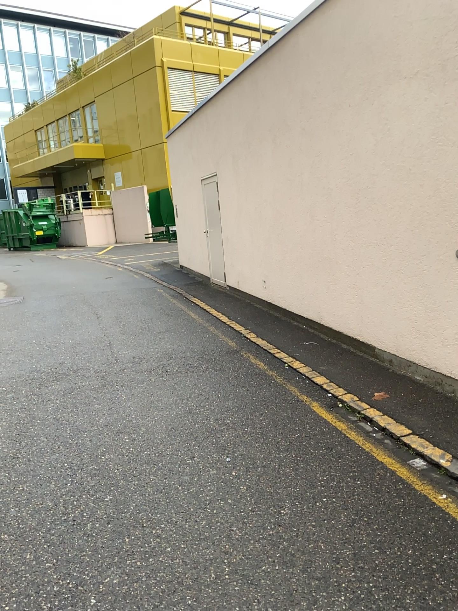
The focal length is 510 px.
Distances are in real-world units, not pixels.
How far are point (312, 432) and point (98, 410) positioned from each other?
1775mm

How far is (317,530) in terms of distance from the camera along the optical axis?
2535 millimetres

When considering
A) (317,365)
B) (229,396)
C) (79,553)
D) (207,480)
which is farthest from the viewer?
(317,365)

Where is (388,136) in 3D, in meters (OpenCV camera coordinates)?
(1.36, -1.37, 4.27)

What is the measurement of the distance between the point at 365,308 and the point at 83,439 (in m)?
2.88

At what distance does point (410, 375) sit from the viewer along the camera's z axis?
4.43 m

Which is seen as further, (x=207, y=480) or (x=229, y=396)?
(x=229, y=396)

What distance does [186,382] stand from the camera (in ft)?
15.5

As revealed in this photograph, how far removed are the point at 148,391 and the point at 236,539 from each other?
7.28 feet

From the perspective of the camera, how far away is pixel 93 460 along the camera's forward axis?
11.0ft

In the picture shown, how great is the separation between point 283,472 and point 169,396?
1.58 m

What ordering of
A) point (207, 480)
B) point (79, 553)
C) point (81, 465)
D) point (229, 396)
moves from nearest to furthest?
point (79, 553)
point (207, 480)
point (81, 465)
point (229, 396)

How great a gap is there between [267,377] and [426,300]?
5.15 ft

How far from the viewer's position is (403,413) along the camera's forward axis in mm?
3756

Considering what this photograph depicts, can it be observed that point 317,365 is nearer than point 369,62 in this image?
No

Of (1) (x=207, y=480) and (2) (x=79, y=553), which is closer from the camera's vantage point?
(2) (x=79, y=553)

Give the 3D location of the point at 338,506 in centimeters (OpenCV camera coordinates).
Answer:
(60, 112, 273)

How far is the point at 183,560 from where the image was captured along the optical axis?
2.36m

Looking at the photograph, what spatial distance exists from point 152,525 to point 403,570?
1231 mm

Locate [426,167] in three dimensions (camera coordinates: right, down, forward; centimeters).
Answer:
(152, -101, 387)

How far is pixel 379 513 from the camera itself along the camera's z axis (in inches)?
104

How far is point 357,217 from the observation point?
4.86 meters

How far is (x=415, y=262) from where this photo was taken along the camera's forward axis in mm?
4172
